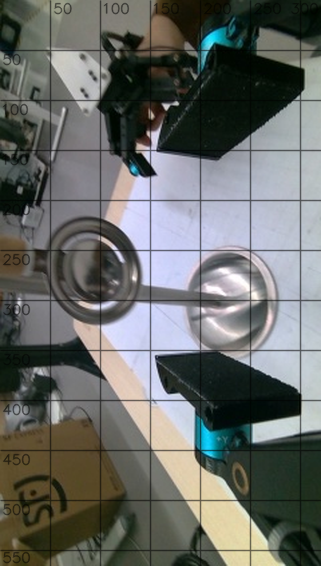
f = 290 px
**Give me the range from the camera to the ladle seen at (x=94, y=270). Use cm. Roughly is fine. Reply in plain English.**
It's about 19 cm away.

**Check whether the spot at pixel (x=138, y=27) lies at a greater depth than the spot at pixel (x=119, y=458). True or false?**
True

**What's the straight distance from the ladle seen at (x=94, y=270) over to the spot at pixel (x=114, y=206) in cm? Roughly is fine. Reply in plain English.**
Roughly 50 cm in a straight line.

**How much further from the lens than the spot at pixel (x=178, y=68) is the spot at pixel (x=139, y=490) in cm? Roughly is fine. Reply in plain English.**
106 cm.

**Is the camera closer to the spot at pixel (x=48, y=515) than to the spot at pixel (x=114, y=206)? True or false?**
False

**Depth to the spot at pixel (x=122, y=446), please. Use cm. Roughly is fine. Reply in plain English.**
152 cm, roughly.

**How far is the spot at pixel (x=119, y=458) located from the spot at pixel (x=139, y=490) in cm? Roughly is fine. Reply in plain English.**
Looks like 20 cm.

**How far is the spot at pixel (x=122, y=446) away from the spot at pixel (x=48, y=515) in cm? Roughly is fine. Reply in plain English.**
Looks like 42 cm.

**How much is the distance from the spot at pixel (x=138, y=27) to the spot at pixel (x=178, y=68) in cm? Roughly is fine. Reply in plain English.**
I get 224 cm.

